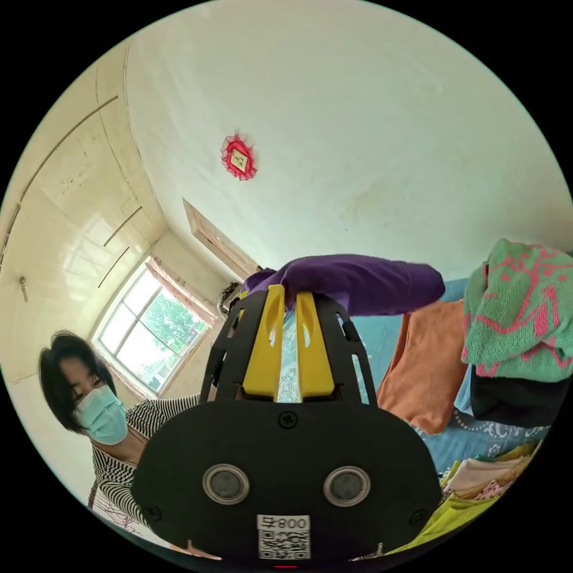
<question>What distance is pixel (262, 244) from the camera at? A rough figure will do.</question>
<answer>I'd estimate 149 cm.</answer>
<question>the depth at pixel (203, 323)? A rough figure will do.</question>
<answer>Roughly 364 cm.</answer>
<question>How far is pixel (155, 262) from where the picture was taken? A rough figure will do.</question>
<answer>It's about 326 cm away.</answer>
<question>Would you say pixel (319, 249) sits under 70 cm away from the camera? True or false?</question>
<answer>False</answer>
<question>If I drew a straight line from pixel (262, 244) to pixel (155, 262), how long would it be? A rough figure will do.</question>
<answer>Best guess: 348 cm.</answer>
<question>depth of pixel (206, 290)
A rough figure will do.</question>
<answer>It's about 366 cm away.</answer>
